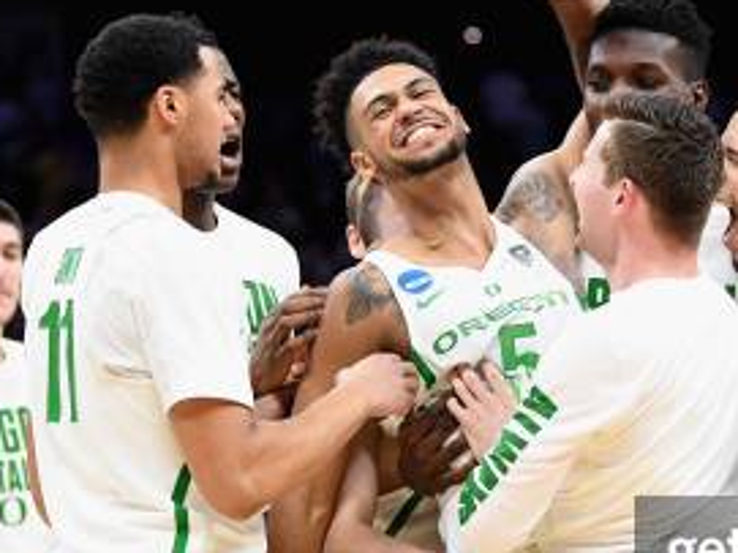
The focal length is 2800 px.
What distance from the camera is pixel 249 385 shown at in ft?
19.1

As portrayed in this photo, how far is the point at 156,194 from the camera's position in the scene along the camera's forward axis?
606 centimetres

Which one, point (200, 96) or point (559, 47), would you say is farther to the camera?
point (559, 47)

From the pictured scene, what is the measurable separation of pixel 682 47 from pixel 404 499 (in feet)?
5.06

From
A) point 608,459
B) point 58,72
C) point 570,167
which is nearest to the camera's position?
point 608,459

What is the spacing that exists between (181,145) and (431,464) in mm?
889

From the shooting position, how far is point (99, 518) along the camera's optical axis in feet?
19.0

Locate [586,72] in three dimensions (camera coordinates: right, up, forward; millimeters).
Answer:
(569, 533, 7318)

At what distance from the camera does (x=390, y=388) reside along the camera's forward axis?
593 centimetres

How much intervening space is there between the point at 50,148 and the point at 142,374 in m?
18.1

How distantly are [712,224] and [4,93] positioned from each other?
18.2 meters

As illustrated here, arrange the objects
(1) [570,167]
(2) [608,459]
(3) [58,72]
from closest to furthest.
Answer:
(2) [608,459] < (1) [570,167] < (3) [58,72]

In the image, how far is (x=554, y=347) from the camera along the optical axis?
5.77 metres

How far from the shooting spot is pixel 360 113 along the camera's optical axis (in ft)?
21.8

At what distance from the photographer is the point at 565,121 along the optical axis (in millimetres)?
25570

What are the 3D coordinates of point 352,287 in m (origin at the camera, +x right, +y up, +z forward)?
(-0.04, -0.02, 6.33)

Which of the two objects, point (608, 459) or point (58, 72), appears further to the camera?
point (58, 72)

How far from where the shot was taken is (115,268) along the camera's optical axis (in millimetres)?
5797

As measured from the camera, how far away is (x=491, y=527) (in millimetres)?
5740

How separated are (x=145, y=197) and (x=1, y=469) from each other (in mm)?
2492

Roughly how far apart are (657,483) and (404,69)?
1.38 metres

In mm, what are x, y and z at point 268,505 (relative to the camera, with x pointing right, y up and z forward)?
(-208, -472, 5773)
